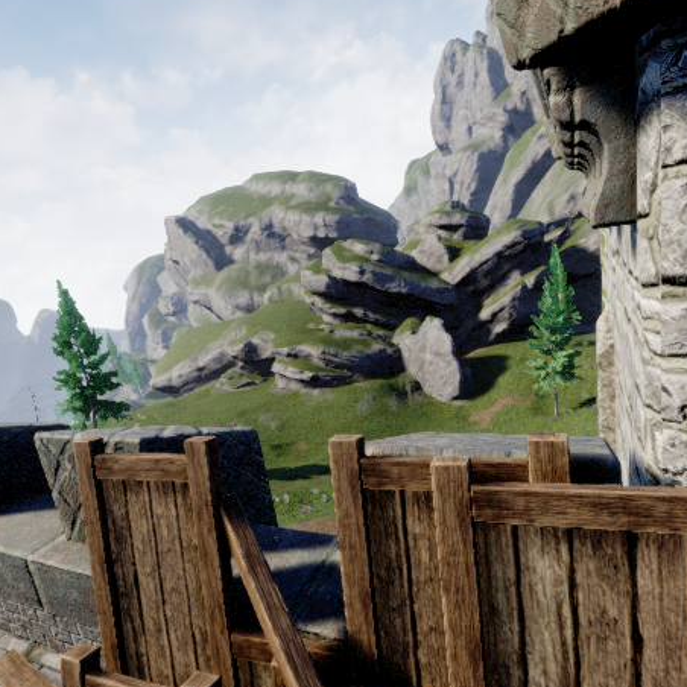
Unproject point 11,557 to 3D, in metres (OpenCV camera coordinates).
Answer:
(-3.01, 1.94, 4.09)

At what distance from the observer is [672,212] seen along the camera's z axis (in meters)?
2.29

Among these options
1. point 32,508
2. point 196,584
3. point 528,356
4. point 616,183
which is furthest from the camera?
point 528,356

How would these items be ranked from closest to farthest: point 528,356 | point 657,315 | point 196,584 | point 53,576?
point 657,315 < point 196,584 < point 53,576 < point 528,356

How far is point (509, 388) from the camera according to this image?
163 feet

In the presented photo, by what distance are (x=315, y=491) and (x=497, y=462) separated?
30.2 m

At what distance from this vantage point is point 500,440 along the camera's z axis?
318 cm

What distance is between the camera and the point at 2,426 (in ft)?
17.5

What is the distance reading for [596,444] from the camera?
2839 mm

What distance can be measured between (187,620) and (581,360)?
51.7 metres

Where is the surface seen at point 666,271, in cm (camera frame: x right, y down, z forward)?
(146, -32, 236)

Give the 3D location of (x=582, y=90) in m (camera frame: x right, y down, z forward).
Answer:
(1.19, -1.26, 2.61)

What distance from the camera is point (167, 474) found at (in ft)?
9.58

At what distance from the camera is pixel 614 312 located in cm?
453

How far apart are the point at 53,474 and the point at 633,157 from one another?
4.70 m

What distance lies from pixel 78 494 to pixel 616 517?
3943 millimetres

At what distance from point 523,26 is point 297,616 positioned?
3333 mm

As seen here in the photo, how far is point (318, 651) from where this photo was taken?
2643 millimetres

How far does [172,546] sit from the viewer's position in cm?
298

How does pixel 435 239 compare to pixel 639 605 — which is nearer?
pixel 639 605

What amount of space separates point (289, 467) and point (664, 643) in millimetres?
38715

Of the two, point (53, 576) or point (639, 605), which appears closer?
point (639, 605)

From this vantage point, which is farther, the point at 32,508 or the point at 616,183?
the point at 32,508
